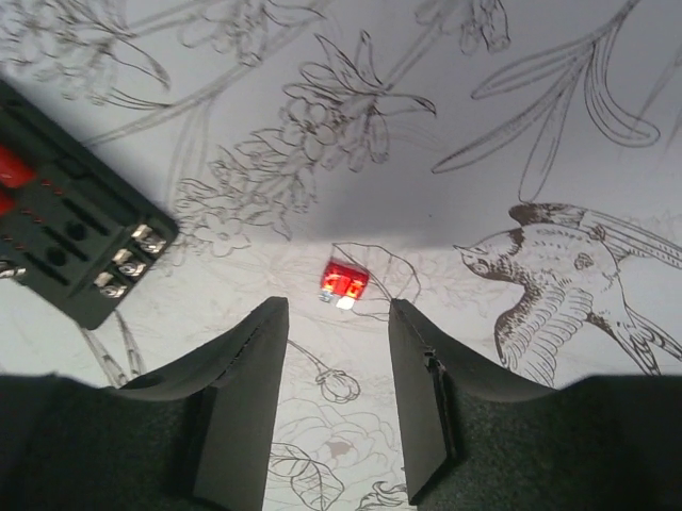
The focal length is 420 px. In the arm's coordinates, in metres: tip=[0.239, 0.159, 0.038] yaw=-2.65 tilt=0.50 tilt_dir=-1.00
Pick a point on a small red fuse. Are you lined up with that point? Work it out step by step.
Small red fuse: pixel (17, 175)
Going straight down, the gripper lands at: (334, 271)
Error right in the picture ≈ -0.105 m
Error up in the picture ≈ 0.046 m
Picture right, in the arm's axes = (cos(yaw), sin(yaw)) = (cos(-2.65), sin(-2.65)) = (-0.882, -0.472)
Picture up, in the arm's axes = (-sin(yaw), cos(yaw)) = (0.472, -0.882)
Move = error right × picture right + error up × picture up = -0.105 × (-0.882, -0.472) + 0.046 × (0.472, -0.882) = (0.114, 0.009) m
New position = tip + move = (0.239, 0.159) + (0.114, 0.009) = (0.353, 0.168) m
Distance to move = √(0.114² + 0.009²) = 0.114 m
Lined up (within 0.02 m)? 0.114 ≥ 0.02, so no
